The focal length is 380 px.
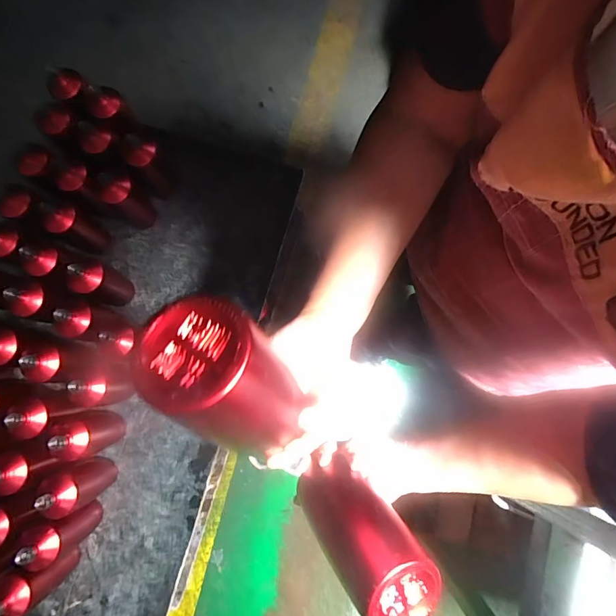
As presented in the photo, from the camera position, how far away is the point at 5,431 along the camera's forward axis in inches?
29.08

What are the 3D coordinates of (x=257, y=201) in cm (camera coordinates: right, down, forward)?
(-13.2, -28.0, 99.7)

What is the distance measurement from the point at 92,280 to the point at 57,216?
0.153m

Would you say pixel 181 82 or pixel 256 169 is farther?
pixel 181 82

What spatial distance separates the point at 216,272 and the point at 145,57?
1.015 meters

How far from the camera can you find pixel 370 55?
149.9 centimetres

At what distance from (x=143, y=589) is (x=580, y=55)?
3.607 feet

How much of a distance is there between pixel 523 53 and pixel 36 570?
999mm

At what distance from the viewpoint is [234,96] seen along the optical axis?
1292mm

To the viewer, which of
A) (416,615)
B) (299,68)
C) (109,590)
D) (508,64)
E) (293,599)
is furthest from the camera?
(299,68)

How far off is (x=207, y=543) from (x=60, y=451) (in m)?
0.648

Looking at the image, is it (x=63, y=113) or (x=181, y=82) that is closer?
(x=63, y=113)

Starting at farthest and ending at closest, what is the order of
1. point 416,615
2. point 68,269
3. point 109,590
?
1. point 109,590
2. point 68,269
3. point 416,615

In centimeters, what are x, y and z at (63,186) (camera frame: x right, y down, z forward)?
(-52.2, -25.9, 80.9)

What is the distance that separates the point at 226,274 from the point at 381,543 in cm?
73.6

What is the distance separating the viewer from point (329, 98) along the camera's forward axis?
4.863 feet

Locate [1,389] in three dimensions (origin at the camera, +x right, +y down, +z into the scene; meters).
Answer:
(-0.617, 0.164, 0.761)

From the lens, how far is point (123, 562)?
846mm

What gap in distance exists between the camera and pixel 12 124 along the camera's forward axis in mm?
1109

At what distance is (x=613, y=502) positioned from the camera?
0.280 metres

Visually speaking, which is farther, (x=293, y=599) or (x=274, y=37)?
(x=274, y=37)

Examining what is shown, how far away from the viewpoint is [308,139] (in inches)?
53.47

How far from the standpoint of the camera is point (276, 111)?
4.588ft
